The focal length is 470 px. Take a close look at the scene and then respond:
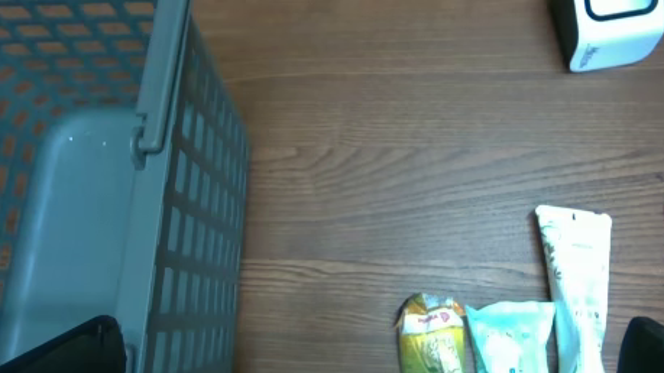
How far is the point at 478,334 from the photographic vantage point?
0.42 meters

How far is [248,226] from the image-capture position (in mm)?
508

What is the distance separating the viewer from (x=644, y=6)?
0.44m

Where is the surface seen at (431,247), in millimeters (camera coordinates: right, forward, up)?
(102, 476, -63)

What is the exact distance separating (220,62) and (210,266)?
0.29 metres

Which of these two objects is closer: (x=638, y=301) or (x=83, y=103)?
(x=638, y=301)

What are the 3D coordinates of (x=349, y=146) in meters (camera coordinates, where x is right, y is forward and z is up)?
(0.020, 0.516, 0.044)

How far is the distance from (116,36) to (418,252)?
1.110 ft

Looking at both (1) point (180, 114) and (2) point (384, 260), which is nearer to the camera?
(1) point (180, 114)

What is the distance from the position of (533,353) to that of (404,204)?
186 millimetres

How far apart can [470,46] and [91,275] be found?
47.4 cm

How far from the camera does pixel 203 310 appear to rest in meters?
0.35

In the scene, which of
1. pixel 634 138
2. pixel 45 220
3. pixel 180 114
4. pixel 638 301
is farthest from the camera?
pixel 45 220

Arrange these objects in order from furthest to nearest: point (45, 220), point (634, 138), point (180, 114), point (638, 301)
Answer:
point (45, 220)
point (634, 138)
point (638, 301)
point (180, 114)

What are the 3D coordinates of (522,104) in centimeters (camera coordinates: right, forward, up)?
(21.0, 50.2, 9.0)

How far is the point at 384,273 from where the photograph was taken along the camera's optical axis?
0.47 metres

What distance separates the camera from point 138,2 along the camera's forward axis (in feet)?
1.20

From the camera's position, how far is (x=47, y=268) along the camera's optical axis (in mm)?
497

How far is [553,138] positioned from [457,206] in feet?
0.42

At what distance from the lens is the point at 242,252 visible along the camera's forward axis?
0.50 metres

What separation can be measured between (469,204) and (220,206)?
0.823 feet

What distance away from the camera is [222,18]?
58.1cm

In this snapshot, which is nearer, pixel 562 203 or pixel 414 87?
pixel 562 203
